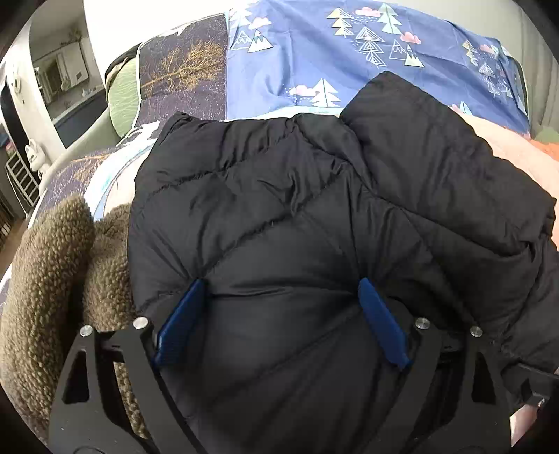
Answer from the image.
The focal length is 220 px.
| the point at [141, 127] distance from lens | 66.9 centimeters |
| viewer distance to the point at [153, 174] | 16.8 centimeters |
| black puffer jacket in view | yep |
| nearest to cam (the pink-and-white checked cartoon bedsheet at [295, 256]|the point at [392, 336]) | can't see any pink-and-white checked cartoon bedsheet |
